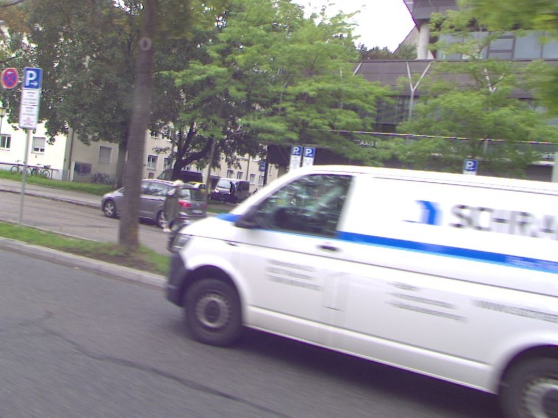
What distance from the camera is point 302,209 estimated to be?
5.67 meters

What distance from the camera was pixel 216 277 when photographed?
5.73 m

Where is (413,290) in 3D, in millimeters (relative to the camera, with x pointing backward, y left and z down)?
(-4593, -1093, 637)

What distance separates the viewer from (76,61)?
82.0 ft

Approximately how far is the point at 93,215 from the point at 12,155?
28686mm

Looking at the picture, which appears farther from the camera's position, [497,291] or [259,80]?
[259,80]

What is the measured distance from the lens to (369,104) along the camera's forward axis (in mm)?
25474

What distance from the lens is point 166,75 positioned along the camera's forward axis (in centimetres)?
2556

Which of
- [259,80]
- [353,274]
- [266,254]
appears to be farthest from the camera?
[259,80]

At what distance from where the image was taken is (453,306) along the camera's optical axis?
14.6 ft

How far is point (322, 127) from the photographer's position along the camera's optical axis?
900 inches

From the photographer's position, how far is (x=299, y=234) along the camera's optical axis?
201 inches

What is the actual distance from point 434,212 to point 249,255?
1.75 metres

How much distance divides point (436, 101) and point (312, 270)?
17.6m

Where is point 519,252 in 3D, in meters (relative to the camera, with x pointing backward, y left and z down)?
(-4.39, -1.84, 0.32)

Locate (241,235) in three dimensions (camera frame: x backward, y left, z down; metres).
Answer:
(-5.33, 0.38, 0.25)

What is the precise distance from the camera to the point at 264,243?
522 cm

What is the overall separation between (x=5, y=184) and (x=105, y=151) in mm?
18118

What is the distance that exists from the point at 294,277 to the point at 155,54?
5.94 metres

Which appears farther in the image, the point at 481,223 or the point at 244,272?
the point at 244,272

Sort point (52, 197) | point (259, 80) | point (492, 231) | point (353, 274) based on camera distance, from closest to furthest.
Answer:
point (492, 231) → point (353, 274) → point (52, 197) → point (259, 80)

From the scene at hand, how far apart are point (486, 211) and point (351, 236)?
1109mm

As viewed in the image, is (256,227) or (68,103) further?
(68,103)
